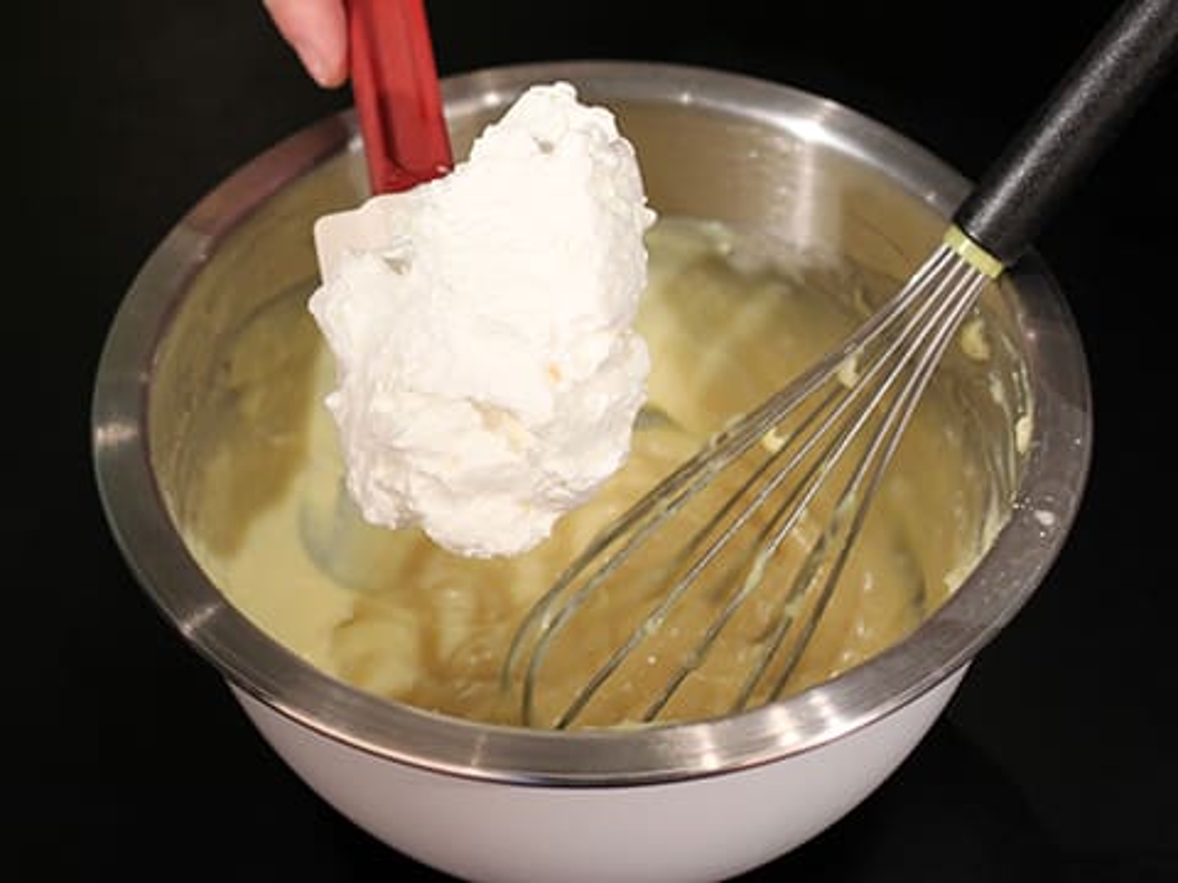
Input: Tell me the distance from the viewpoint to the dollop of cream at pixel <492, 329>. Use inches. Reply in plain English.
Output: The dollop of cream at pixel <492, 329> has a depth from the camera of 22.1 inches.
Input: Tell me the distance between the camera and the bowl rim at pixel <585, 746>. Use inches. Reply in plain English.
Output: The depth of the bowl rim at pixel <585, 746> is 21.3 inches.
Input: Is the point at <23, 651> at less than 10 inches from the camera? Yes or no?
Output: No
Input: Tell me: the point at <641, 114> or the point at <946, 128>, which is nearer the camera? Reply in plain English.
Output: The nearer to the camera, of the point at <641, 114> and the point at <946, 128>, is the point at <641, 114>.
Input: The point at <57, 175> — depth (inches)? Reply in plain English.
Output: The distance from the camera to the point at <57, 175> is 31.3 inches.
